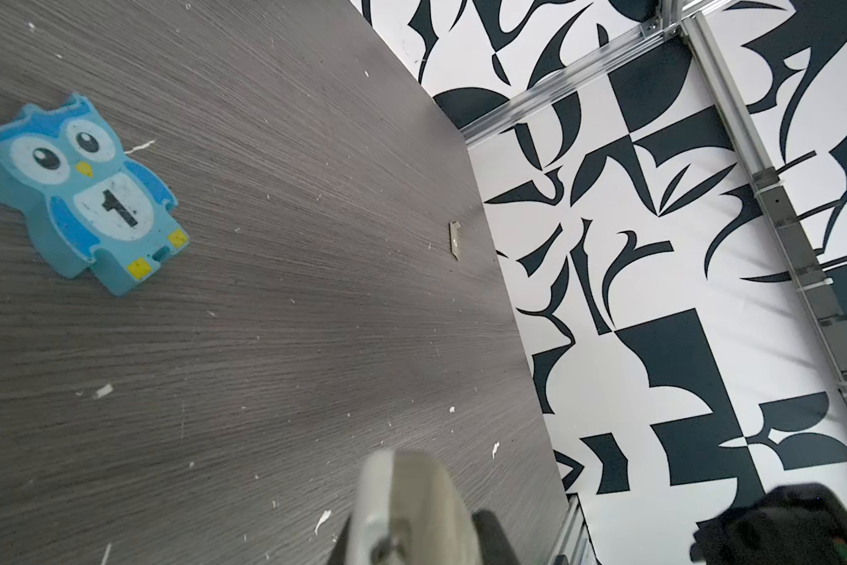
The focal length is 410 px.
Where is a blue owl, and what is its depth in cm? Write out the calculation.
Pixel: (51, 162)
Opposite edges: (27, 229), (120, 144)
Apparent span = sqrt((120 - 27)^2 + (229 - 144)^2) = 126 px
Actual span ≈ 4.9 cm
Distance = focal length * actual span / apparent span = 410 * 4.9 / 126 = 15.9 cm
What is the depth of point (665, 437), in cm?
71.6
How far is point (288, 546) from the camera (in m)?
0.22
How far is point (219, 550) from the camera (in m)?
0.19
